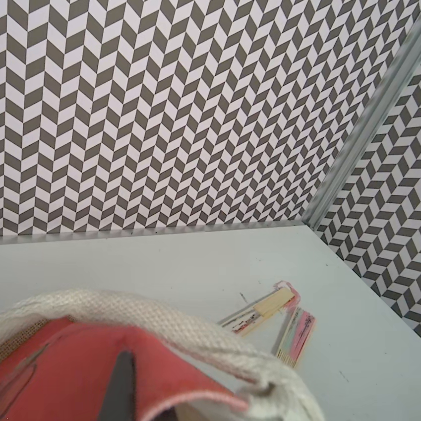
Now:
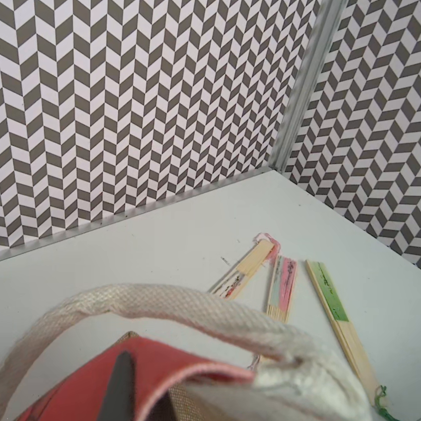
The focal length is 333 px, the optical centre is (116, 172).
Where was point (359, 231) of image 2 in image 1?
[384, 307]
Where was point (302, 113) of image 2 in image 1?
[345, 177]
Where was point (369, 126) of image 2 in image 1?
[412, 204]
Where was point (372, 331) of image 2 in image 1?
[380, 404]
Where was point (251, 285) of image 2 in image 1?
[264, 327]
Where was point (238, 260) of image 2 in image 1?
[256, 300]
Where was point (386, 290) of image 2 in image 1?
[402, 370]
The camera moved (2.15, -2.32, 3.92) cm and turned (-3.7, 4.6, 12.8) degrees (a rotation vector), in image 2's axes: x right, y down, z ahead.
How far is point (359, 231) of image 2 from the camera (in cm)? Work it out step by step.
Match in image 1: (384, 307)
Lens distortion: small, but non-square pixels can throw off triangulation
Depth: about 65.1 cm
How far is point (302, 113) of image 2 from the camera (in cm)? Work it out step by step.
Match in image 1: (345, 177)
Lens distortion: small
Corrected for the turn = (345, 177) rotated by (3.7, -4.6, -12.8) degrees = (302, 110)
Parallax in y = 110 - 113 = -3 px, too small to triangulate
Depth: about 76.5 cm
